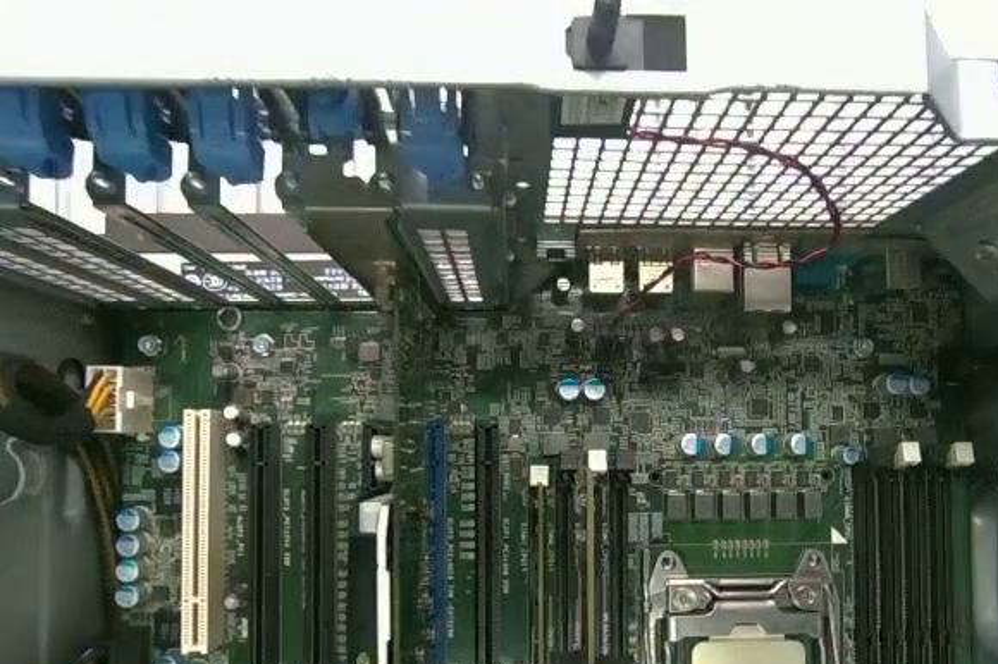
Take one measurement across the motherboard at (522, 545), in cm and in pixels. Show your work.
Actual size ≈ 30.5 cm
Edge pixels: (128, 568), (952, 521)
Size in pixels = √((952 − 128)² + (568 − 521)²) = 825 px
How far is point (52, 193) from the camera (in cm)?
14.8
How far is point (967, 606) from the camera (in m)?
0.260
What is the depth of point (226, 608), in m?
0.247
